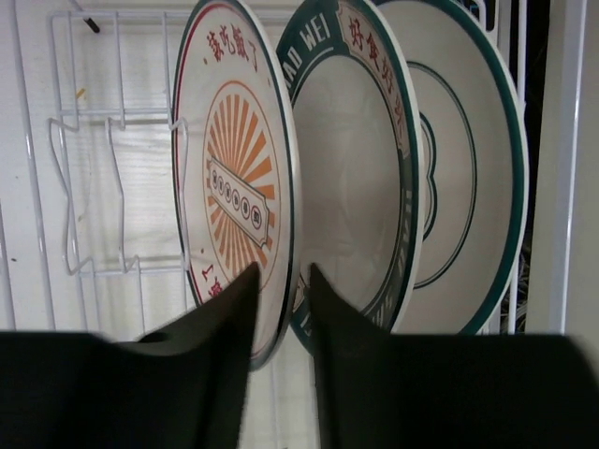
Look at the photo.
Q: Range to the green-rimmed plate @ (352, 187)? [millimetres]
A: 161
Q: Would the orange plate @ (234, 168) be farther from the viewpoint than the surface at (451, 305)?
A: Yep.
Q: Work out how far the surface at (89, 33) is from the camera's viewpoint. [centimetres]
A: 25.8
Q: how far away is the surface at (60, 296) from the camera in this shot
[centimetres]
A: 27.9
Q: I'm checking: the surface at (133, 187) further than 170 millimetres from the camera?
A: Yep.
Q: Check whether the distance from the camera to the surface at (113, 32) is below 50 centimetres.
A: Yep.
